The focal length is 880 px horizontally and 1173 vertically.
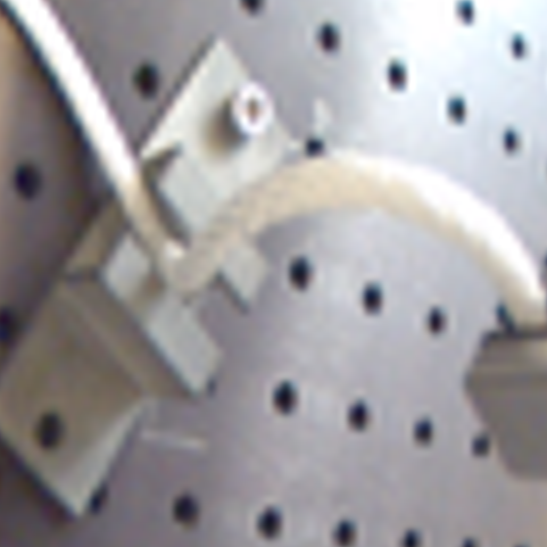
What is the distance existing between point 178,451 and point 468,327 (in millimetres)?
100

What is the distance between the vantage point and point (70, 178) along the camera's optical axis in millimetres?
194

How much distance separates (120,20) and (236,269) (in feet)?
0.181

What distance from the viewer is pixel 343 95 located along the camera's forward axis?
0.776ft

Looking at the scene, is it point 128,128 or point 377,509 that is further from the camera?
point 377,509

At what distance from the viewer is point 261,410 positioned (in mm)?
219

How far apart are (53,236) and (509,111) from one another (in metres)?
0.153

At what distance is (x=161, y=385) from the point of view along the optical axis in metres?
0.186

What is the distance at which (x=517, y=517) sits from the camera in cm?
27.2

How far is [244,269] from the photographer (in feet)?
0.611

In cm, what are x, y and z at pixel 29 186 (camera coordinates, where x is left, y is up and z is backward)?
(5.9, 1.6, -20.7)

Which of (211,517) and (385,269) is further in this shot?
(385,269)

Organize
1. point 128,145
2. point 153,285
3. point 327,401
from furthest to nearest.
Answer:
point 327,401
point 128,145
point 153,285

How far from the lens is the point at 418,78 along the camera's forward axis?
252 mm

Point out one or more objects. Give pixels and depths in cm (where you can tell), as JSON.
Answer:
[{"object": "clip", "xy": [136, 285], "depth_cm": 17.2}, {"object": "cable", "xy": [410, 211]}]

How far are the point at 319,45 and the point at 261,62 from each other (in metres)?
0.028

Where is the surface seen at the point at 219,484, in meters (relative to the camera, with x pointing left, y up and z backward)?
(0.013, -0.039, -0.212)

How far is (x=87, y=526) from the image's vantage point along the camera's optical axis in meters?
0.193
